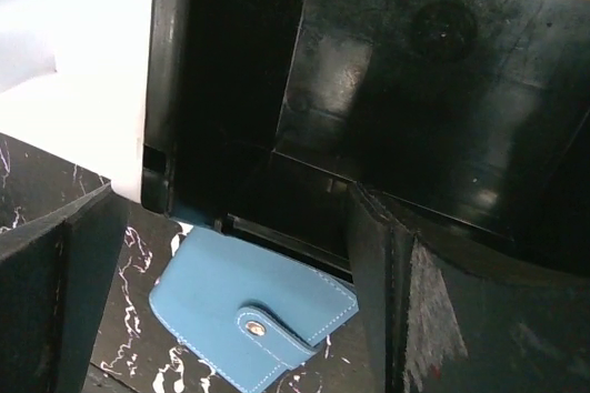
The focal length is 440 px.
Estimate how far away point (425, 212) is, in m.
0.169
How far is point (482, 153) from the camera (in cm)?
15.3
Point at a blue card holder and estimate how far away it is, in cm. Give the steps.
Position in the image: (253, 311)
Opposite edges: (181, 246), (313, 355)
Size in pixels = √((313 - 181)² + (355 - 246)²) = 171 px
Physical size ≈ 7.9 cm
Depth = focal length · physical size / size in pixels = 440 · 7.9 / 171 = 20.3 cm
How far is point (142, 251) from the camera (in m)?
0.251
